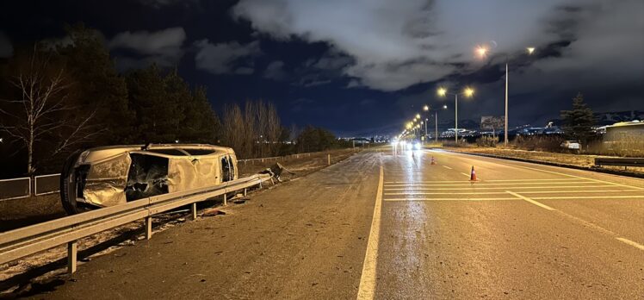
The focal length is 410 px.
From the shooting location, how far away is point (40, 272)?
5746 mm

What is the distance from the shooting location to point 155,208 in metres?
8.02

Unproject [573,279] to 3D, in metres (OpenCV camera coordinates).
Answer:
(3.02, 1.55, 4.97)

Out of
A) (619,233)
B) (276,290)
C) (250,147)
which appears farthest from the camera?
(250,147)

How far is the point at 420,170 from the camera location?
81.5 feet

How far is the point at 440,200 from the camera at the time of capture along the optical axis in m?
12.1

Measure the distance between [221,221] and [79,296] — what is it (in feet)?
15.5

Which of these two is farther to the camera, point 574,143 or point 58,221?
point 574,143

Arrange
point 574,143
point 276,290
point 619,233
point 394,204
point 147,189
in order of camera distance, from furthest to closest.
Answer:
point 574,143, point 394,204, point 147,189, point 619,233, point 276,290

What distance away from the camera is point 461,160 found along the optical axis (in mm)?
34969

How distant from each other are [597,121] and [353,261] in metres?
57.6

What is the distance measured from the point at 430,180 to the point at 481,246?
468 inches

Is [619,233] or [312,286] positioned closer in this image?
[312,286]

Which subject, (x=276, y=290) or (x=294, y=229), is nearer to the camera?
(x=276, y=290)

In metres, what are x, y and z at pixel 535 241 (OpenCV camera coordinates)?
(3.58, 1.53, 6.93)

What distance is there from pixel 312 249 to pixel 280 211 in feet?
13.4

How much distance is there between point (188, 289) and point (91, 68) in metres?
27.6

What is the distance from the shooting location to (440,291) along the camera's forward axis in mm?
4664

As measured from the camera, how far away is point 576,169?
2352 centimetres

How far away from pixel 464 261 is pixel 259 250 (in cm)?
313

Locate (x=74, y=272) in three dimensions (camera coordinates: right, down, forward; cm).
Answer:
(-335, 166, 562)

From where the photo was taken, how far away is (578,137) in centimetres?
5159

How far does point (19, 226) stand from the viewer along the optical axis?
11703 mm
